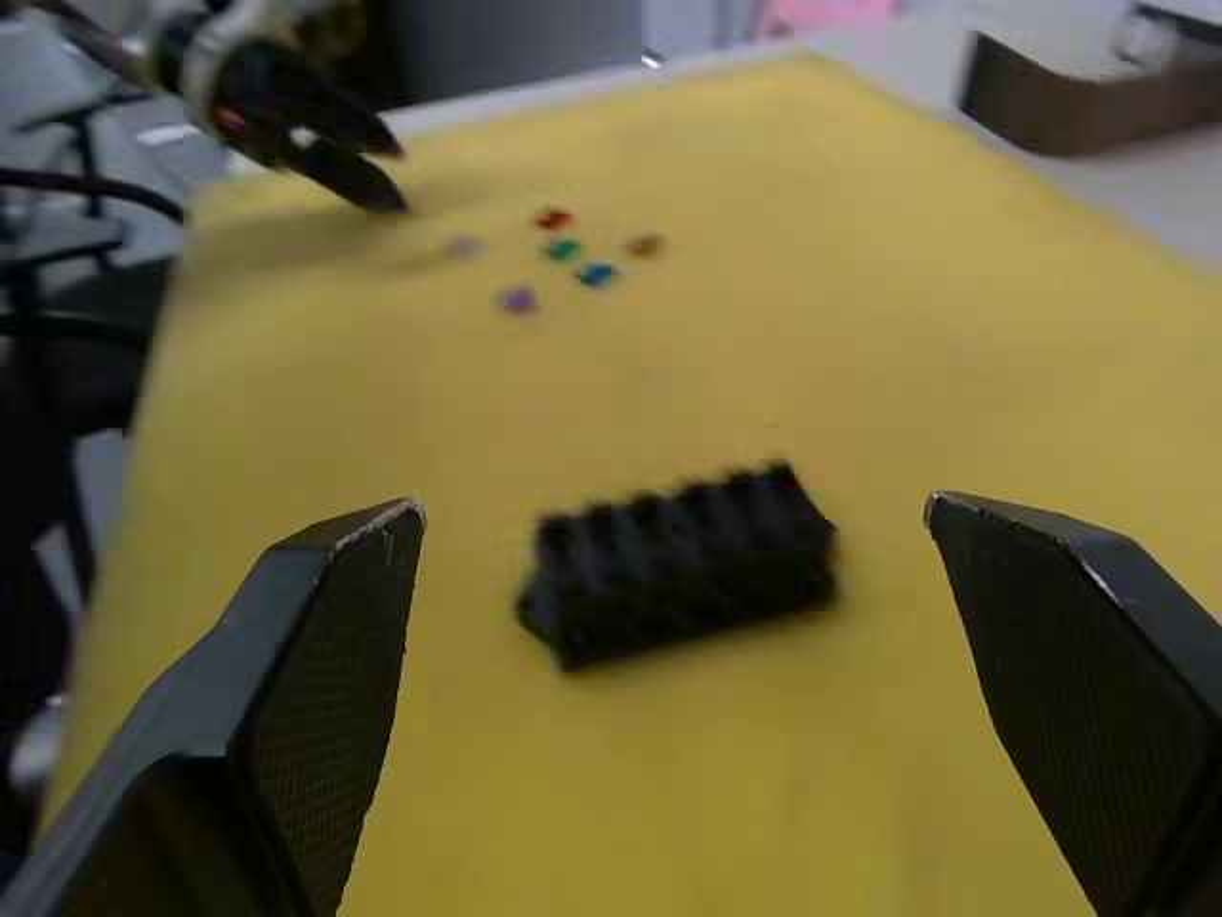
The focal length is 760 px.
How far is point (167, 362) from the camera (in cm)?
41.0
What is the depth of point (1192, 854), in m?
0.060
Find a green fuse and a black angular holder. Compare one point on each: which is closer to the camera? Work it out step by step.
Green fuse: pixel (562, 249), depth ≈ 44.9 cm
Black angular holder: pixel (652, 572), depth ≈ 23.5 cm
Depths: 23.5 < 44.9
Closer: black angular holder
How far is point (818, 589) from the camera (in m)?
0.248
